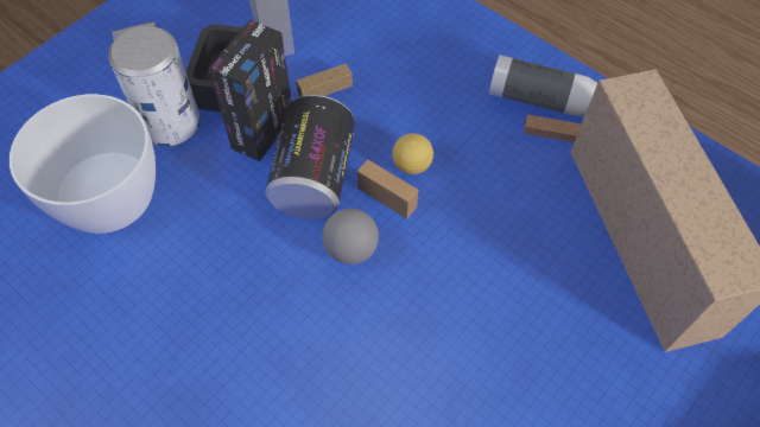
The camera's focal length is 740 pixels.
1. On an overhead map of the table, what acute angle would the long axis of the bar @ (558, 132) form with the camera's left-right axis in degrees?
13°.
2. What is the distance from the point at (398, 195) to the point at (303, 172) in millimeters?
100 millimeters.
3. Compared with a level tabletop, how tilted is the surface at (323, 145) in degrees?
25°.
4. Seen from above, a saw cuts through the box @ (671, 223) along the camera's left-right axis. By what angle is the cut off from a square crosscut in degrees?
15°.
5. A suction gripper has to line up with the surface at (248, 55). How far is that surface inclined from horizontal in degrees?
0°.
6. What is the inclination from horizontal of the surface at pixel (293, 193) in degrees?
90°.
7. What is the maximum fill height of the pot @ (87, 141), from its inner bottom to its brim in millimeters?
77 millimeters.
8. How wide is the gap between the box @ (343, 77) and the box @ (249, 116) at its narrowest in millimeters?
20 millimeters.
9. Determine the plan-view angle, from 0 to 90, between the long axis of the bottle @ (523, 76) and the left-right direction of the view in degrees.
18°.
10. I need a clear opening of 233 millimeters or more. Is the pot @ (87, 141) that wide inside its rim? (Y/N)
N.
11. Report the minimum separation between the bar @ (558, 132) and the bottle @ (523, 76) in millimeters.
10 millimeters.
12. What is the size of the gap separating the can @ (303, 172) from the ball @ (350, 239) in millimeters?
6 millimeters.
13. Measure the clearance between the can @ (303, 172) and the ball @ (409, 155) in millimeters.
44 millimeters.
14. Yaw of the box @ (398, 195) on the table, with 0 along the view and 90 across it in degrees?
55°.
